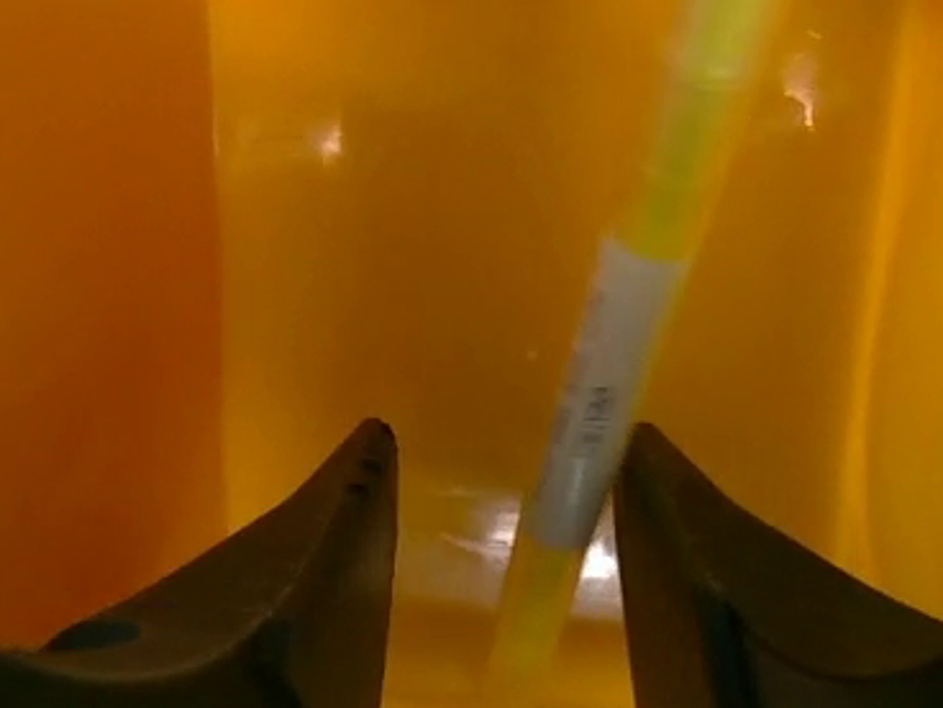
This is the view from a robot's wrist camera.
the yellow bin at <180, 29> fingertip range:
74 millimeters
